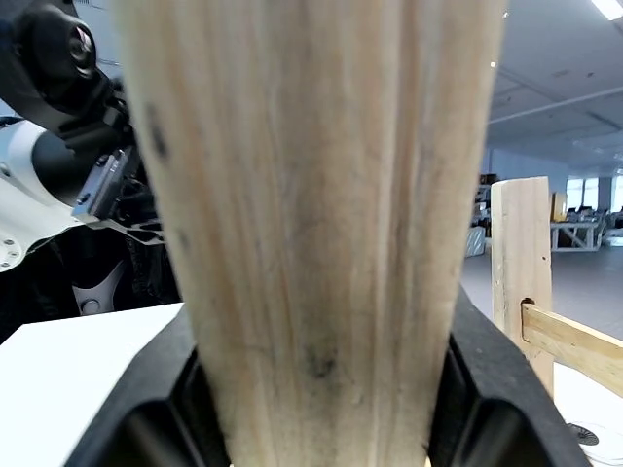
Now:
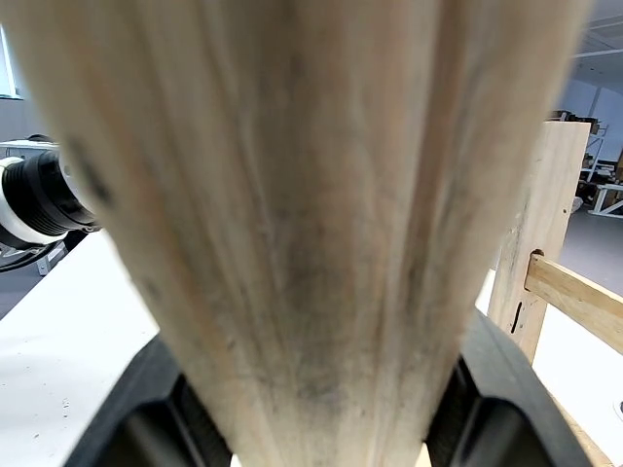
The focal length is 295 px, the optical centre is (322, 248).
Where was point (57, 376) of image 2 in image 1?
out of view
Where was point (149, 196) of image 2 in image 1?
moved
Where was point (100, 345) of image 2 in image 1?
out of view
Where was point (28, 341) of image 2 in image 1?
out of view
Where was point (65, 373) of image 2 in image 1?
out of view
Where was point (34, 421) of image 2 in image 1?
out of view
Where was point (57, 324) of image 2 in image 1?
out of view
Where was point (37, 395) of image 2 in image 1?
out of view
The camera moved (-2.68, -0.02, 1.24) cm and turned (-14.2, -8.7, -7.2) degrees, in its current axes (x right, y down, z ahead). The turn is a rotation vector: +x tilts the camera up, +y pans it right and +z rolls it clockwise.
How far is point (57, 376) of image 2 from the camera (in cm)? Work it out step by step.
In image 1: out of view, so can't triangulate
Estimated depth ≈ 26.0 cm
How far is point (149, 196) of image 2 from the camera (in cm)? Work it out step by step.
In image 1: it moved, so can't triangulate
Estimated depth ≈ 4.5 cm
